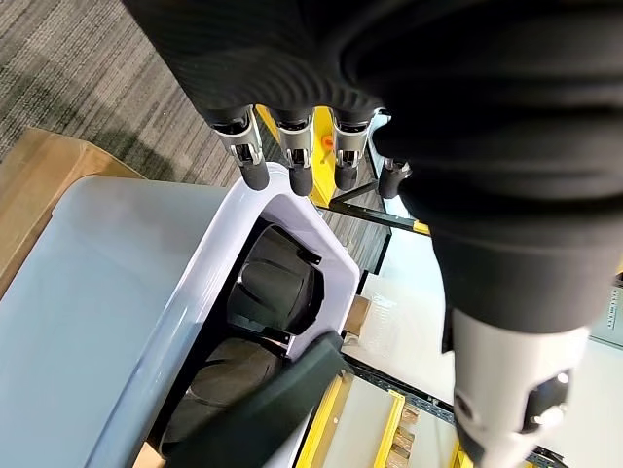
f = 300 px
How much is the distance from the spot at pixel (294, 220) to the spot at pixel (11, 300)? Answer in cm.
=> Roughly 29.3 cm in a straight line.
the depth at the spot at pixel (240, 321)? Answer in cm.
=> Around 34.8 cm.
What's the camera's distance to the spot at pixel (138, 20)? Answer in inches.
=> Somewhere near 2.6 in.
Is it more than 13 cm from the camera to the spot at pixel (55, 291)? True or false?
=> true
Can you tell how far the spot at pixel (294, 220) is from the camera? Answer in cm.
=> 33.0 cm, roughly.
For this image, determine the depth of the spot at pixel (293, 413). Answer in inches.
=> The depth is 7.6 in.
